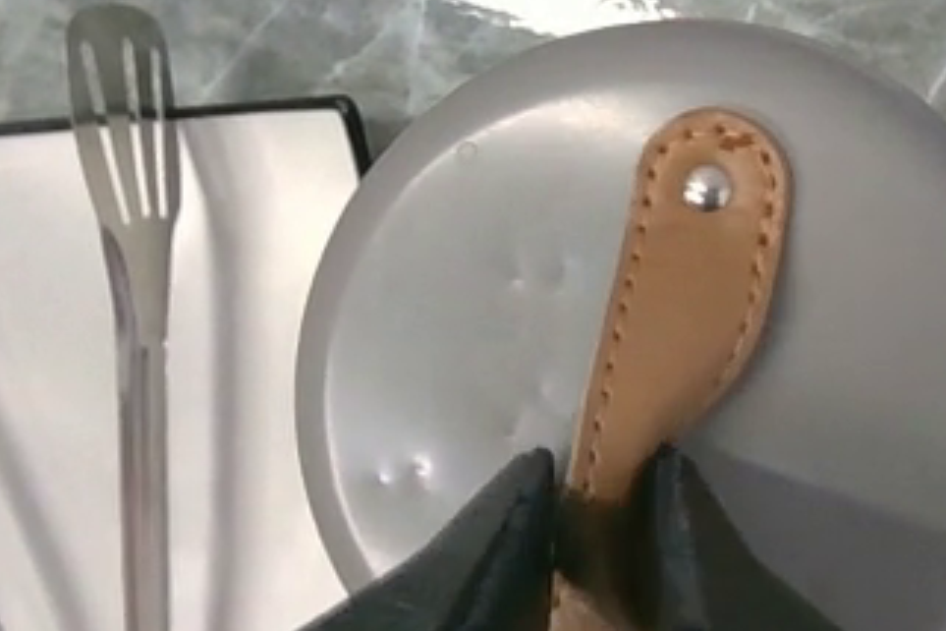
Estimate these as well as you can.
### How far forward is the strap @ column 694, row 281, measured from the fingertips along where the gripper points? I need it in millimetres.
13 millimetres

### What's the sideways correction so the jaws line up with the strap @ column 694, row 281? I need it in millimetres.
12 millimetres right

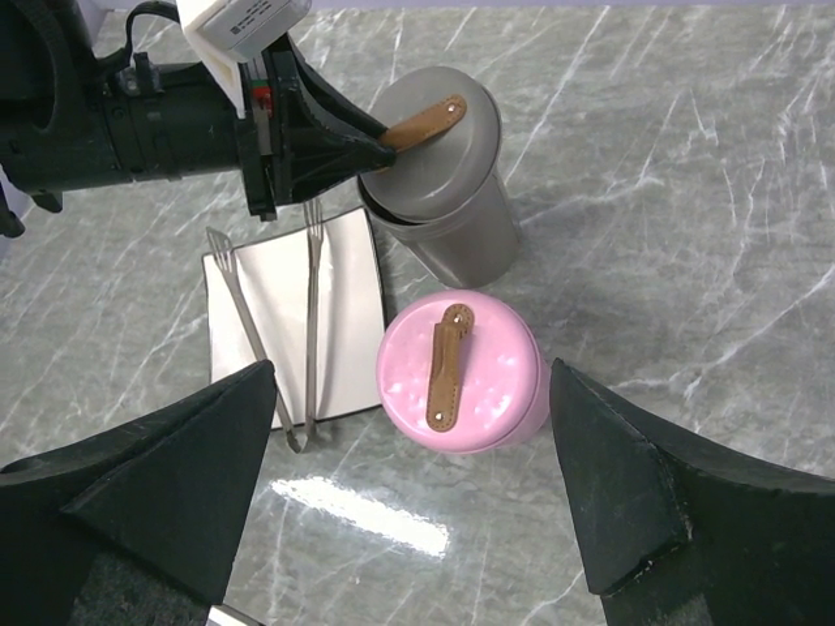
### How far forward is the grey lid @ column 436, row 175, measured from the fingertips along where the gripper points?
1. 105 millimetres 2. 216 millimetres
2.

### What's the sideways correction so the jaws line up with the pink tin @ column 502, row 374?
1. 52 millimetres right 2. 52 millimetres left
1.

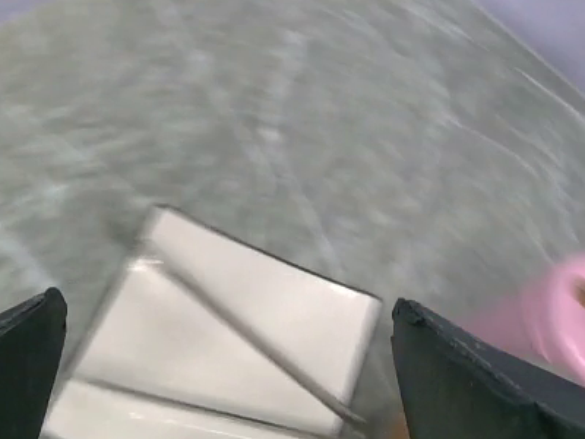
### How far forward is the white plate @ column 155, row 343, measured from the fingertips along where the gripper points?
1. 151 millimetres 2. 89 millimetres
1.

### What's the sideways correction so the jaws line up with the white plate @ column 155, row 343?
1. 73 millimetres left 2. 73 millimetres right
1.

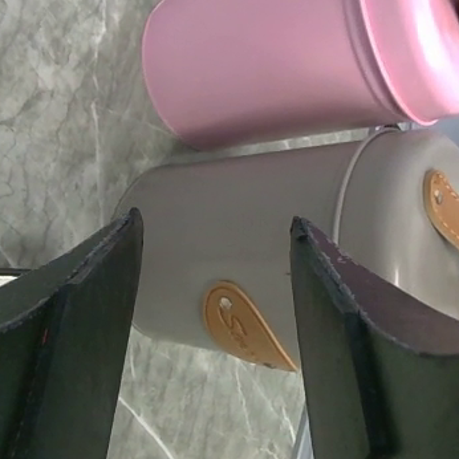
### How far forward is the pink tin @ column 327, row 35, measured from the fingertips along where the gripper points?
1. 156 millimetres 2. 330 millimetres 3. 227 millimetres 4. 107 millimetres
4.

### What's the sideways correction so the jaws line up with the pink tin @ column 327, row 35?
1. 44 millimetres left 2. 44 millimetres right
2.

